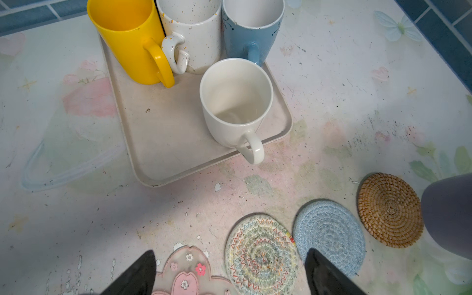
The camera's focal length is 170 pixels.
up/down move to align with the cream-white mug at (181, 14) (tool frame) (metres; use signs: + is down)	-0.162
the cream-white mug at (181, 14) lateral offset from jaws (metres; use signs: + is right)	-0.073
the tray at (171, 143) left-right relation to gripper	left
the tan coaster at (389, 204) left/right of gripper	right
L/R offset from the gripper to the light blue mug at (251, 17) (metres; positive means right)	+0.035
